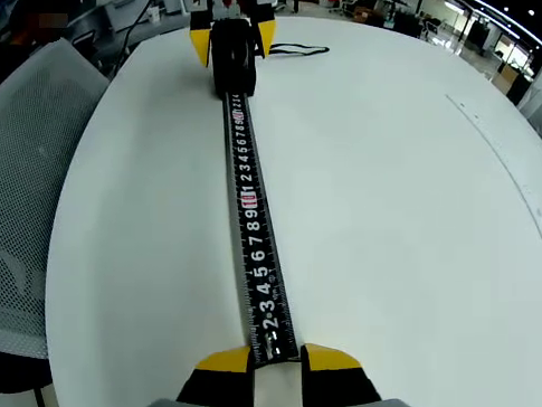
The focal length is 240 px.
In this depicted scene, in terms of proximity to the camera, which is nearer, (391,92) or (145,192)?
(145,192)

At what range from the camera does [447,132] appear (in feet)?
0.805

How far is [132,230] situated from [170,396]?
122mm

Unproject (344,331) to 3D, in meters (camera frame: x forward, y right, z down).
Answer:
(0.124, 0.045, 0.078)

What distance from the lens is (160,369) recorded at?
0.108m

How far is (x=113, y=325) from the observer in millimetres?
120

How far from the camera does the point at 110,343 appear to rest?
4.44 inches

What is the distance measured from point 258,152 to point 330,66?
0.224 m

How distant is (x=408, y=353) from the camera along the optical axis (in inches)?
4.45

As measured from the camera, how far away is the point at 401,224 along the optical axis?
16.6 centimetres

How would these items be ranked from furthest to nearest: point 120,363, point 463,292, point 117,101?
point 117,101
point 463,292
point 120,363

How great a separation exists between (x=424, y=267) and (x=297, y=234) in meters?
0.101

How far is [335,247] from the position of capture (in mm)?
155

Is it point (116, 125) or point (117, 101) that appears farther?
point (117, 101)

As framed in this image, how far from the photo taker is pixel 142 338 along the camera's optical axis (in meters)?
0.118

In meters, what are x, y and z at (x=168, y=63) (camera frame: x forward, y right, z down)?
(0.330, -0.177, -0.248)

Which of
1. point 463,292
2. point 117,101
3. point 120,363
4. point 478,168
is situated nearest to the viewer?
point 120,363

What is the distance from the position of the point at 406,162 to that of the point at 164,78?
1.101 ft

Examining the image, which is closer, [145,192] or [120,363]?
[120,363]

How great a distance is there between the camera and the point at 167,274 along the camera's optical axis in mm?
142

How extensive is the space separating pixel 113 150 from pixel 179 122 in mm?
79

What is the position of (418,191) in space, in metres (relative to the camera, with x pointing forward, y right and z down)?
(0.185, 0.133, -0.015)

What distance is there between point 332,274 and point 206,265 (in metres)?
0.083
